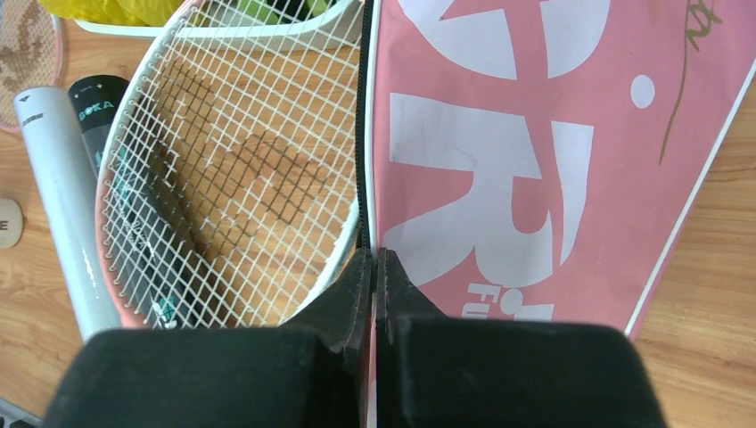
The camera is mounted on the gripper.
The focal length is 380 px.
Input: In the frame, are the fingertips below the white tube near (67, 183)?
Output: yes
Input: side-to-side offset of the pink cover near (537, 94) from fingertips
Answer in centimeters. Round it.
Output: right: 8
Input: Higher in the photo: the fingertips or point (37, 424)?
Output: the fingertips
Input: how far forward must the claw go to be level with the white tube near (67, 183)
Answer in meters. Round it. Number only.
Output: 0.20
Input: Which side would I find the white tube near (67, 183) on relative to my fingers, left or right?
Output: left
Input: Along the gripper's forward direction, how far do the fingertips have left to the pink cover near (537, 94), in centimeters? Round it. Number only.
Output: 7
